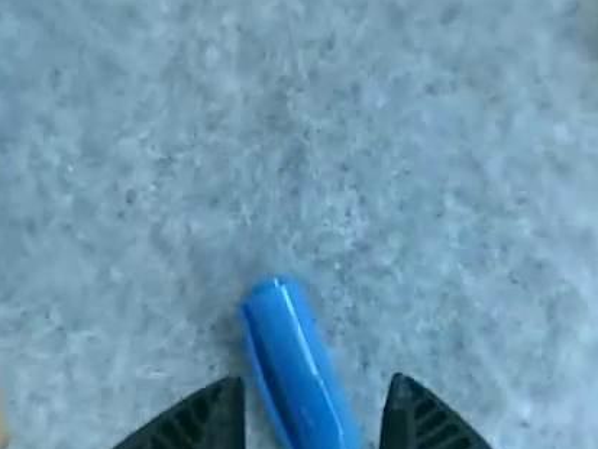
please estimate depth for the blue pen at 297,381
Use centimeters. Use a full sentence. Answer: The blue pen at 297,381 has a depth from the camera of 14.6 centimeters.
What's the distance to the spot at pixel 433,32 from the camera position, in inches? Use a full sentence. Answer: From the lens, the spot at pixel 433,32 is about 6.6 inches away.
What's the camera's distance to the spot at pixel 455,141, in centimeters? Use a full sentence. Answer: From the lens, the spot at pixel 455,141 is about 16.5 centimeters away.
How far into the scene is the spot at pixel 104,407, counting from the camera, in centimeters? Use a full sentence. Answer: From where the picture was taken, the spot at pixel 104,407 is about 15.3 centimeters away.
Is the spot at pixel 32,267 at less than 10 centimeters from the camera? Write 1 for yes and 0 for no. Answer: 0
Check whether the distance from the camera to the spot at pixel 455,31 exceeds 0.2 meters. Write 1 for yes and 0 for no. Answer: 0
